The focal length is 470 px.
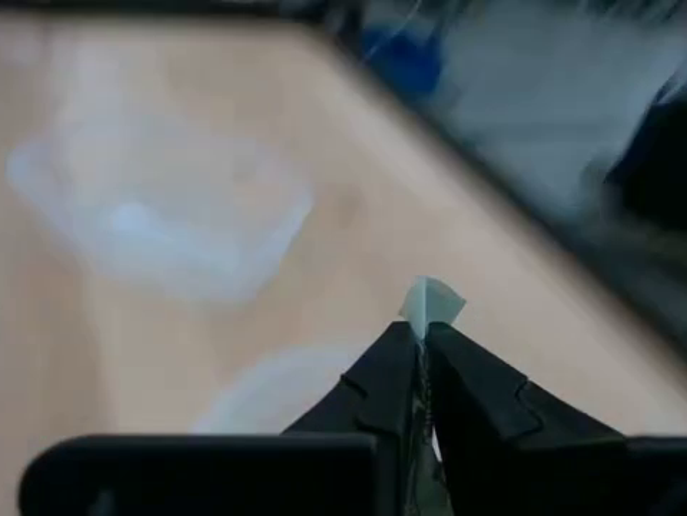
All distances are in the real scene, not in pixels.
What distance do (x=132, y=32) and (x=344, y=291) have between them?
0.404 metres

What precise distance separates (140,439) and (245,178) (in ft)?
1.027

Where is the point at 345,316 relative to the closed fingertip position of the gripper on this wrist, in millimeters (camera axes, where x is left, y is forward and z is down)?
(16, 149, 13)

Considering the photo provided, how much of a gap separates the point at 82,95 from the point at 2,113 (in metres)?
0.059

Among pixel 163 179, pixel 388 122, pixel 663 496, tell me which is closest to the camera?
pixel 663 496

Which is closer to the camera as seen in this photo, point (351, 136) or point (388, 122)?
point (351, 136)

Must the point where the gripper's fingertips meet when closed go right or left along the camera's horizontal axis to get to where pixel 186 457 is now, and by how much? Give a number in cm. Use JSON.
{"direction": "left", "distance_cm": 2.9}

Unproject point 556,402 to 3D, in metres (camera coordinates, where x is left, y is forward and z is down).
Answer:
(-0.031, 0.066, 0.021)

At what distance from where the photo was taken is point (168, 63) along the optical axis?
1.493 feet

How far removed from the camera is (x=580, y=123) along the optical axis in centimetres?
221.2

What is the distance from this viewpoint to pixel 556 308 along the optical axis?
11.42 inches

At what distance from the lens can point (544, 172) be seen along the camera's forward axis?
1.857 metres

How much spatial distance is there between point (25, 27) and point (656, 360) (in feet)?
1.950

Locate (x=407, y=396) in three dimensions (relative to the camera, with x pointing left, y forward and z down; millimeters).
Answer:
(-10, 70, 21)

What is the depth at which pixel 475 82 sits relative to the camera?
2.370m

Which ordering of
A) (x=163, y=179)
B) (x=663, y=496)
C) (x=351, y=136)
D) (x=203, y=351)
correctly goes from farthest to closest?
(x=351, y=136)
(x=163, y=179)
(x=203, y=351)
(x=663, y=496)

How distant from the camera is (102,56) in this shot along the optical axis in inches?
17.26

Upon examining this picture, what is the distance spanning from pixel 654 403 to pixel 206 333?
24.5 cm

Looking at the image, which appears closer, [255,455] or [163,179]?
[255,455]

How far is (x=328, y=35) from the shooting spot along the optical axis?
0.600 m

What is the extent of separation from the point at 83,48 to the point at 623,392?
0.521m

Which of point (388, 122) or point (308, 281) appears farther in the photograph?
point (388, 122)

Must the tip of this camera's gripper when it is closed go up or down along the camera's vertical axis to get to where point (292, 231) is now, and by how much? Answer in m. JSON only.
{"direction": "up", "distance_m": 0.036}

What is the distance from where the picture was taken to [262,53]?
0.517 meters

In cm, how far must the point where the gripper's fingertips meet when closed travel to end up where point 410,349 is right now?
2.1

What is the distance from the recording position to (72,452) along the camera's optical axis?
3.6 cm

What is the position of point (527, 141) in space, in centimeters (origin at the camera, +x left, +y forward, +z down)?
(-82.6, 203.2, -52.4)
